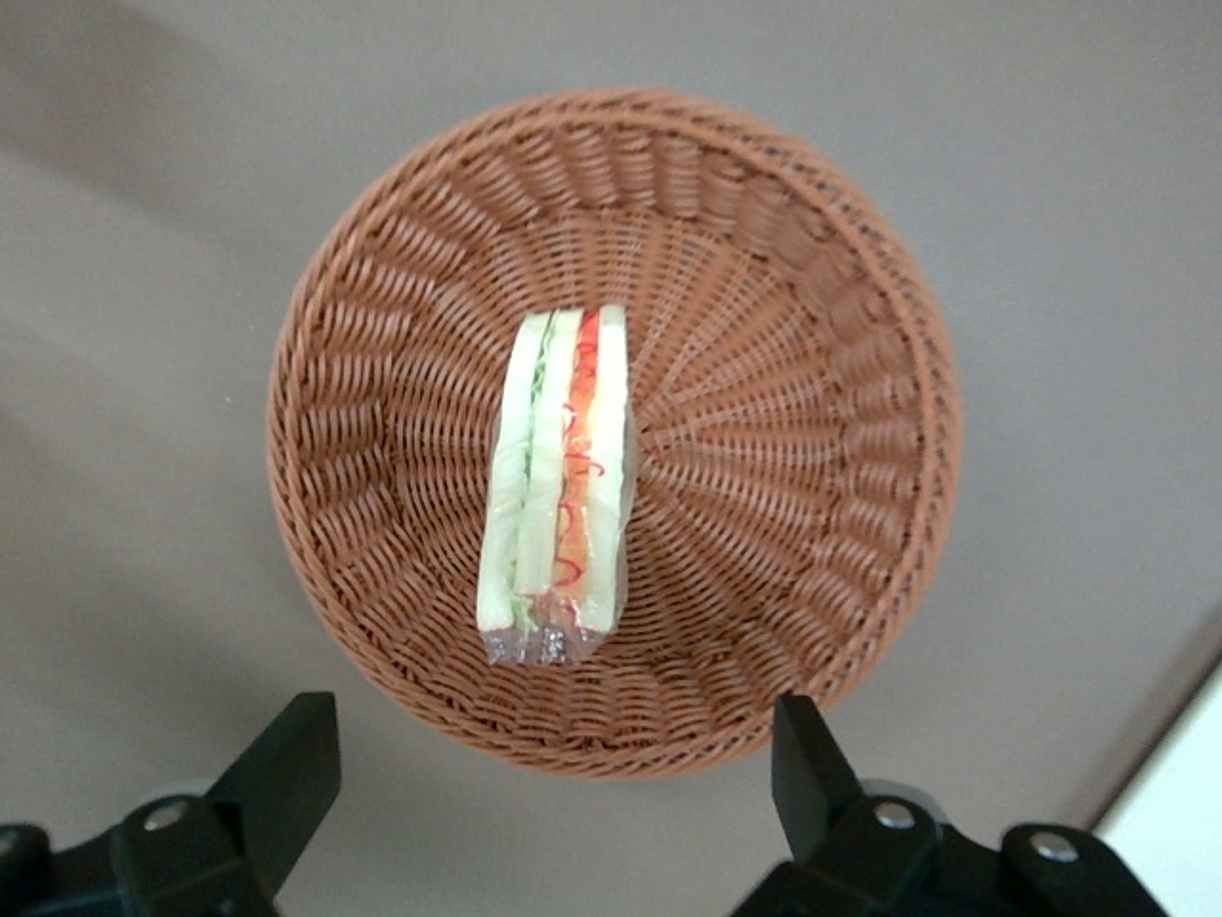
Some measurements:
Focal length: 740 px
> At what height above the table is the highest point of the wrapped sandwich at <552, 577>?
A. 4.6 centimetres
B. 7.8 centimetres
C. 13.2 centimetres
C. 13.2 centimetres
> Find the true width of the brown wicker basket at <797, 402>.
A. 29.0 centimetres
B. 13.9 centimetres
A. 29.0 centimetres
